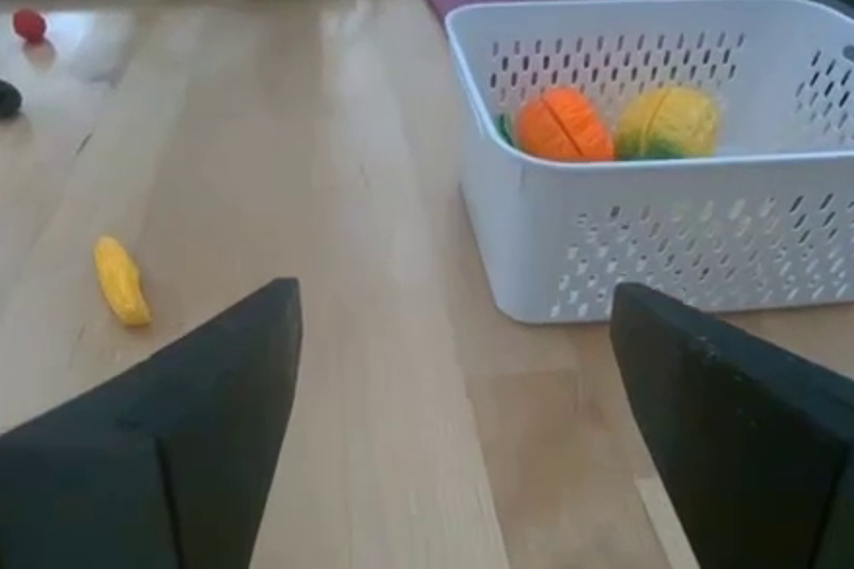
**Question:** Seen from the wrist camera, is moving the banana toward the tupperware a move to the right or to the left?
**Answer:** right

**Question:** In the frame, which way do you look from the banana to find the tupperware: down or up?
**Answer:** up

